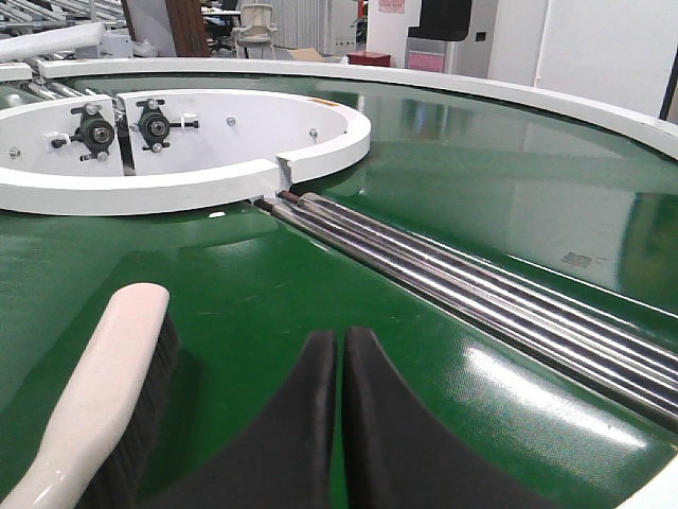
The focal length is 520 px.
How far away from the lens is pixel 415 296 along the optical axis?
45.4cm

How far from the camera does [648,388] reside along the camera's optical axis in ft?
1.18

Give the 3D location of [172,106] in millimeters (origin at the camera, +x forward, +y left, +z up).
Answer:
(1081, 342, 271)

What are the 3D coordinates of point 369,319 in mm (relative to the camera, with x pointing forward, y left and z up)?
(420, -24, -65)

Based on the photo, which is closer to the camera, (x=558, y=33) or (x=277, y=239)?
(x=277, y=239)

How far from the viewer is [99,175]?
102.4 centimetres

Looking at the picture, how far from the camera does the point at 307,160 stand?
688 millimetres

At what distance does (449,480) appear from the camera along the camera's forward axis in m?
0.07

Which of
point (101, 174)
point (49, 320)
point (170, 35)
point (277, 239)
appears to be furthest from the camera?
point (170, 35)

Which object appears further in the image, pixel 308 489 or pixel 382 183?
pixel 382 183

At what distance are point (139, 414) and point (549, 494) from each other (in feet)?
0.71

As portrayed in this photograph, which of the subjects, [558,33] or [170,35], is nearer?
[170,35]

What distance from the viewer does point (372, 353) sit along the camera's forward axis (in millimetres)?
111

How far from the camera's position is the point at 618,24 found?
9.942 ft

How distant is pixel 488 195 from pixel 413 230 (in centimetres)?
15.9

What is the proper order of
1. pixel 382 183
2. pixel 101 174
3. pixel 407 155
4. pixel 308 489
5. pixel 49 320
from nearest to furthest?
pixel 308 489 → pixel 49 320 → pixel 382 183 → pixel 407 155 → pixel 101 174

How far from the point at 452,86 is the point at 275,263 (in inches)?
41.93

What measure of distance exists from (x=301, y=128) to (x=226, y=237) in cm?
55.4

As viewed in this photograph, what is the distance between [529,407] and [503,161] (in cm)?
56.4

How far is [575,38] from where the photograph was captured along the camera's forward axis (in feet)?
10.54

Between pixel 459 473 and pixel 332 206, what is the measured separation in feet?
1.91

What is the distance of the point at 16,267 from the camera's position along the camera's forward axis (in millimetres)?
484

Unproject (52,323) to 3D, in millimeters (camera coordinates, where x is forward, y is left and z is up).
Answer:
(407, 220, -66)
